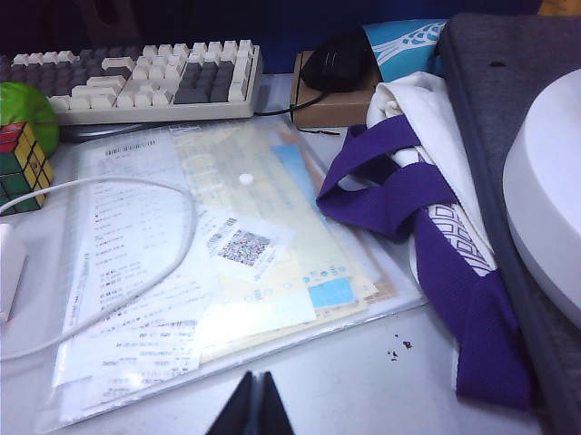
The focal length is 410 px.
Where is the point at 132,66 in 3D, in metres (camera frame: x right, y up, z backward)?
(-0.195, 0.178, -0.494)

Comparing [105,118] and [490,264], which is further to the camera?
[105,118]

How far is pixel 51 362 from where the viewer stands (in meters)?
0.237

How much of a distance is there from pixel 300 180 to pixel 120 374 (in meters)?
0.198

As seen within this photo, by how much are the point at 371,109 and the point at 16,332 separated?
0.300 meters

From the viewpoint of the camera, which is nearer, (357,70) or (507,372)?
(507,372)

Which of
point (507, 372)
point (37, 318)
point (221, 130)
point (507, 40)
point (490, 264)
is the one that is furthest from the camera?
point (221, 130)

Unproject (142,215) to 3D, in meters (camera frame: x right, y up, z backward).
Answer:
(-0.120, 0.001, -0.326)

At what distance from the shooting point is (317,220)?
0.309 meters

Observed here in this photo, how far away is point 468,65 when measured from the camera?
0.319m

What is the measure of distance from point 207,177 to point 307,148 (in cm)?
10.3

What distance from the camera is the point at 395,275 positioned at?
0.271 m

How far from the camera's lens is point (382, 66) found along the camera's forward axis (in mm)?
440

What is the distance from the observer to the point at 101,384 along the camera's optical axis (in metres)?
0.221

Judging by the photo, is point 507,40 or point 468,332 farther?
point 507,40

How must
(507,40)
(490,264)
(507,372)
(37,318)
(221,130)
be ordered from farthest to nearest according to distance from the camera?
(221,130) > (507,40) > (37,318) > (490,264) > (507,372)

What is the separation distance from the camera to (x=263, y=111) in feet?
1.621

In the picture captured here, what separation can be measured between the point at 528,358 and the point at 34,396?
0.831ft

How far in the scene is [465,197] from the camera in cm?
25.6

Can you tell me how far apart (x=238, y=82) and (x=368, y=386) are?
1.124 ft

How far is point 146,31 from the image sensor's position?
1.793ft

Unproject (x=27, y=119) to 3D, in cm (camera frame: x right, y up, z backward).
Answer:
(-24.8, 9.0, -38.3)

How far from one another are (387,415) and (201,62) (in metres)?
0.429
